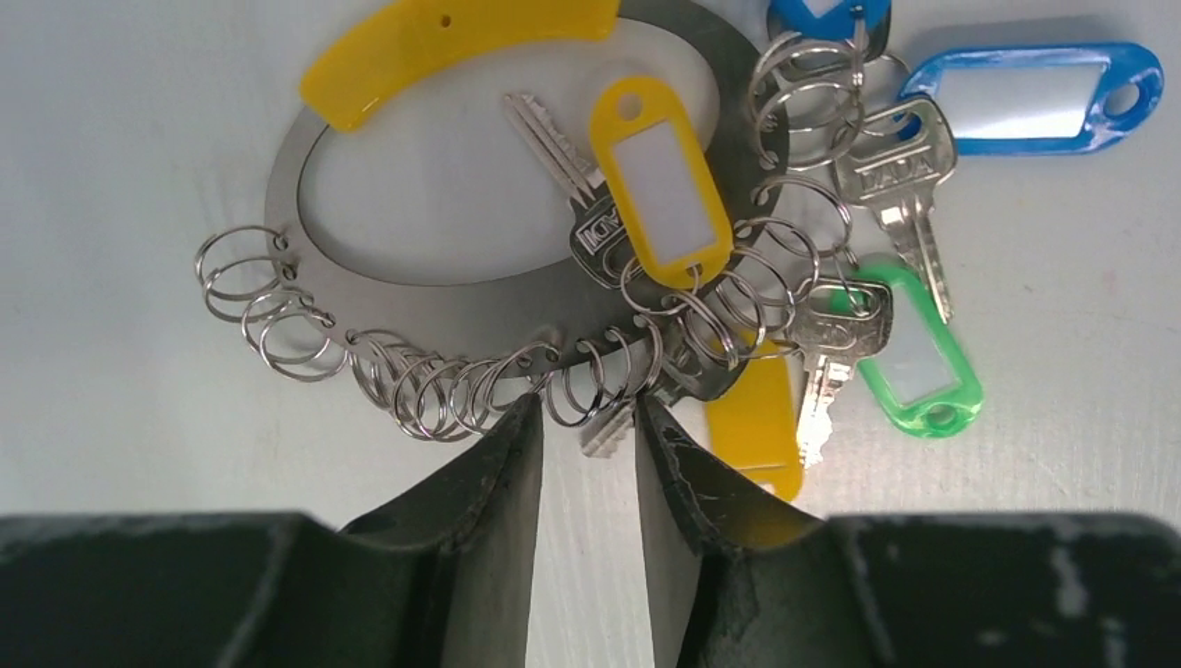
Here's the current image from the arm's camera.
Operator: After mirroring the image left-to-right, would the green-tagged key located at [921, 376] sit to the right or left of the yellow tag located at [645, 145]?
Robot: left
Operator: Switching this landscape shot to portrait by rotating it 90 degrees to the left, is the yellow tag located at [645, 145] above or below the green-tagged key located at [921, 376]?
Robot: below
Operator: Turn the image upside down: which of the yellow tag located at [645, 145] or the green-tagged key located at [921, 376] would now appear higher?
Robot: the green-tagged key
